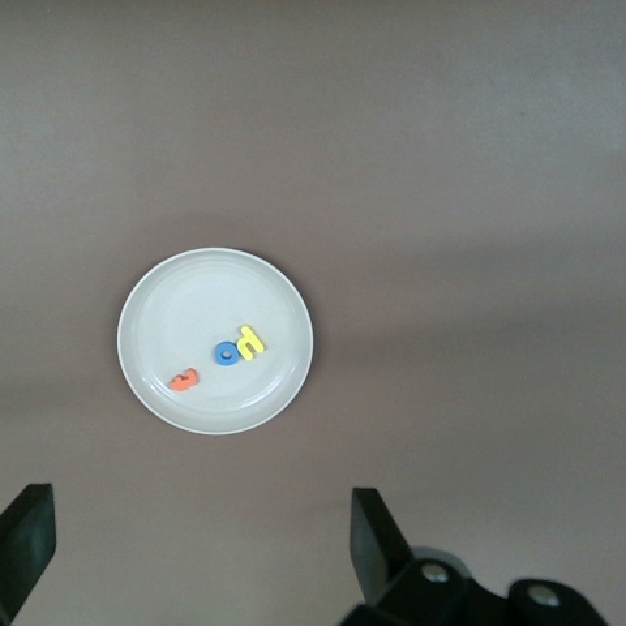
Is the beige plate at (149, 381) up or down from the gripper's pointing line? It's down in the gripper's frame.
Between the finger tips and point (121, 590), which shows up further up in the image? The finger tips are further up in the image.
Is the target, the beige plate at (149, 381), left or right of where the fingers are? Left, that's it.
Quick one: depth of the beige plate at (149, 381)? Around 537 mm.
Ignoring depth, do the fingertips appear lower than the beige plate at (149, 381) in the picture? Yes.
